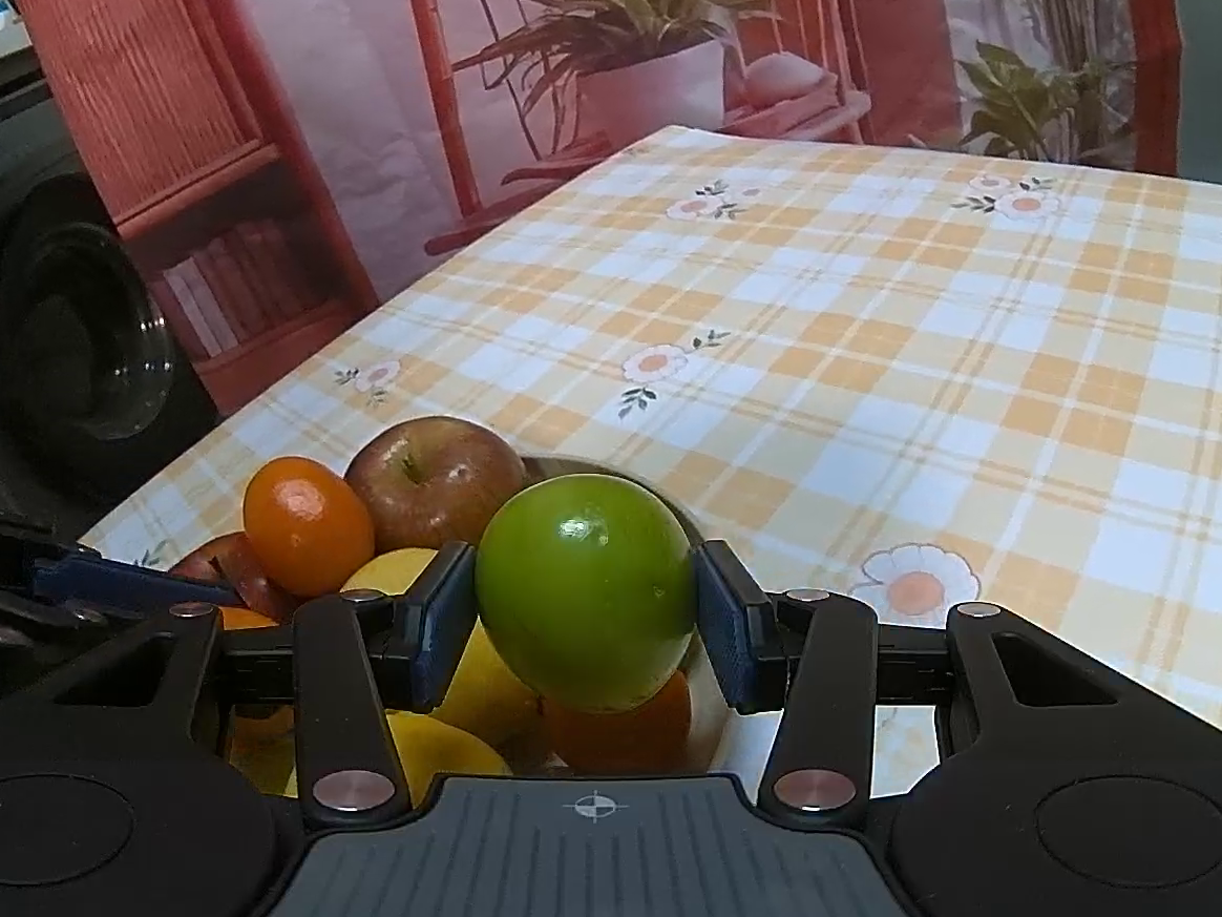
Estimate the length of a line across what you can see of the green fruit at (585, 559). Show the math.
True size ~ 4.1 cm
Edge pixels: (585, 474), (585, 710)
Apparent size = 710 - 474 = 236 px
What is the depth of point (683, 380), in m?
0.34
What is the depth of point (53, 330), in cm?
94.6
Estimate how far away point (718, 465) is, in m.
0.29
